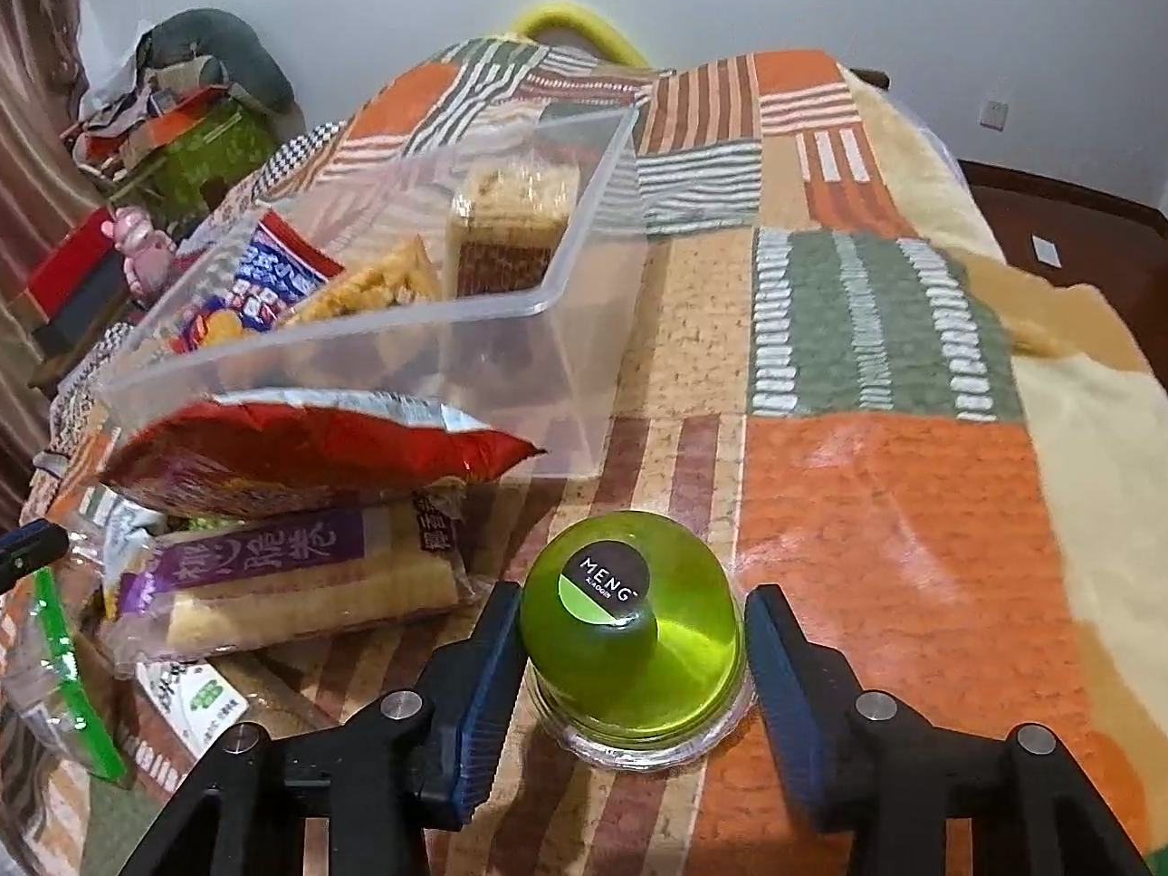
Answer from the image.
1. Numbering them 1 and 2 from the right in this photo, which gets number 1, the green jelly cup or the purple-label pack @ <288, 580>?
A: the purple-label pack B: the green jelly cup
B: the green jelly cup
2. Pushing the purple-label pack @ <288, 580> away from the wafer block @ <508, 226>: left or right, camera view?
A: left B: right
A: left
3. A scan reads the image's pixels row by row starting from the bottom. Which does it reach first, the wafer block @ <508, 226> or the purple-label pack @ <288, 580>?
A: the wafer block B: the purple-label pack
B: the purple-label pack
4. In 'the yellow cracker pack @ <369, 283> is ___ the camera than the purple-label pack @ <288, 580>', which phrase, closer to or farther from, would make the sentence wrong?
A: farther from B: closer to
B: closer to
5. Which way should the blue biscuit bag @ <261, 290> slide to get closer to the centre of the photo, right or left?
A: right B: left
A: right
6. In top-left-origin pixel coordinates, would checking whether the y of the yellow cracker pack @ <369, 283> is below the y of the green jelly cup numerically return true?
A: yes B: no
A: yes
